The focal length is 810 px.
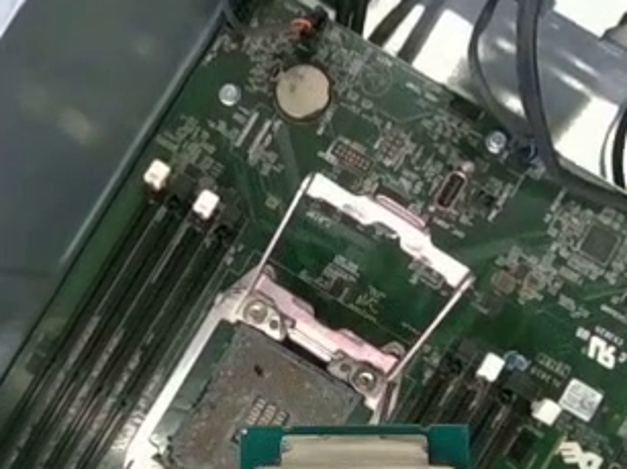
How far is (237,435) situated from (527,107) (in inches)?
6.00

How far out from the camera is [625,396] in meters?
0.294

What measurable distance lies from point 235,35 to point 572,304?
16.0 cm

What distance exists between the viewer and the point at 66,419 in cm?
29.6

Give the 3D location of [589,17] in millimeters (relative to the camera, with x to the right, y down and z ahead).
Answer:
(75, -59, 222)

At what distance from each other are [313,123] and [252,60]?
0.110 feet

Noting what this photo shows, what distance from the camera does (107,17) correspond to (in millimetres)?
208

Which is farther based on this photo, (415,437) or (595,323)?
(595,323)

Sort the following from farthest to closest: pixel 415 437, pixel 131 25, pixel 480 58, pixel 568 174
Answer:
pixel 480 58 → pixel 568 174 → pixel 131 25 → pixel 415 437

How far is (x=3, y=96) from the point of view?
0.602 feet

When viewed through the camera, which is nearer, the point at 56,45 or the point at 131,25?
the point at 56,45

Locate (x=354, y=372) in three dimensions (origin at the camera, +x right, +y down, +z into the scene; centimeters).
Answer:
(1.5, 4.9, 29.0)

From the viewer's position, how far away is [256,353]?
0.294 meters

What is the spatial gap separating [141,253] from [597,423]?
0.177 meters

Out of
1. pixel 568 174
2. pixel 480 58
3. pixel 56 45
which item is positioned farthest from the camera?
pixel 480 58

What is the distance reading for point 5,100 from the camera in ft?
0.614

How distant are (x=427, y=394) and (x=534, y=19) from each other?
134mm

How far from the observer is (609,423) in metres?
0.293

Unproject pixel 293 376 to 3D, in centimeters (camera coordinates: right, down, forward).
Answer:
(-0.7, 5.1, 29.3)

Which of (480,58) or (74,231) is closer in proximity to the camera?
(74,231)

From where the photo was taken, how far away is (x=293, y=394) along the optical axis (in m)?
0.293

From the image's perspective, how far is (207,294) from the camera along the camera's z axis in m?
0.298

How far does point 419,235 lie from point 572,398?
81mm
